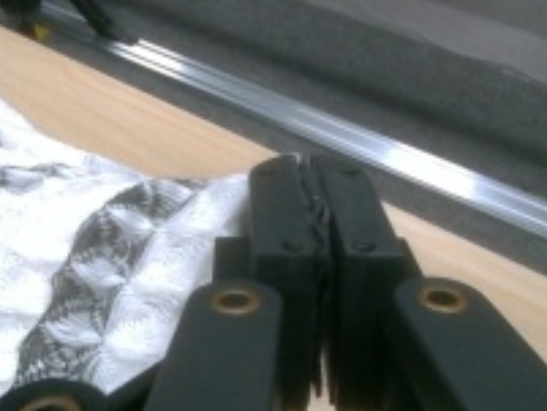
I need to know: is the surface at (485, 4) over 10 ft from the camera?
Answer:
no
Is the gap between the camera and the surface at (510, 159) smaller than 10 ft?
Answer:
yes
Give me the depth of the surface at (412, 25). (in feet)
Answer:
5.2 ft
distance camera the surface at (363, 240)
(in feet)
Answer:
0.3 ft
camera to the surface at (259, 96) distance pls
(in feet)
Answer:
4.5 ft
